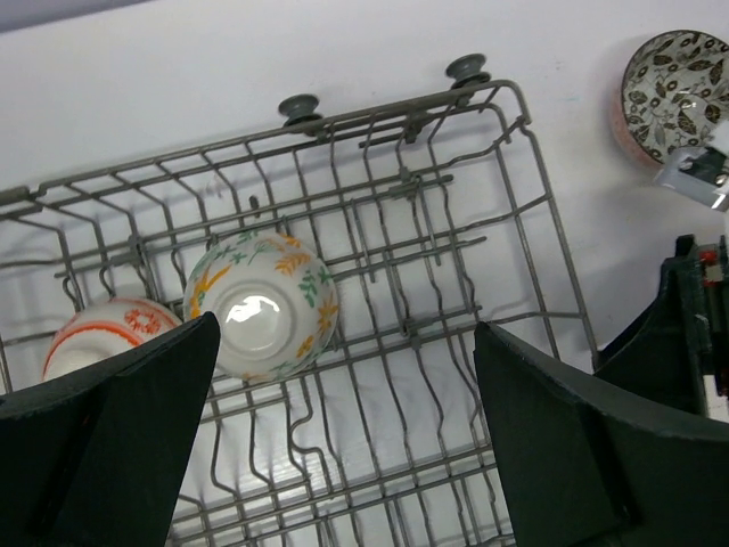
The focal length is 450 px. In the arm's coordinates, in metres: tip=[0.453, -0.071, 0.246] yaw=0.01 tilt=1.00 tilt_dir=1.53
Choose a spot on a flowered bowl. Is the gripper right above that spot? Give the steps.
Flowered bowl: at (672, 99)
Where the gripper would land: (336, 328)
Gap right in the image ≈ 0.300 m
Gap up in the image ≈ 0.210 m
Image right, in the arm's axes = (cos(yaw), sin(yaw)) = (cos(0.01), sin(0.01)) = (1.000, 0.010)
Image up, in the arm's axes = (-sin(yaw), cos(yaw)) = (-0.010, 1.000)
Move = gap right × image right + gap up × image up = 0.300 × (1.000, 0.010) + 0.210 × (-0.010, 1.000) = (0.298, 0.213) m
Goal = tip + move = (0.453, -0.071) + (0.298, 0.213) = (0.751, 0.142) m
Distance to move = √(0.298² + 0.213²) = 0.366 m
Lined up (within 0.02 m)? 0.366 ≥ 0.02, so no
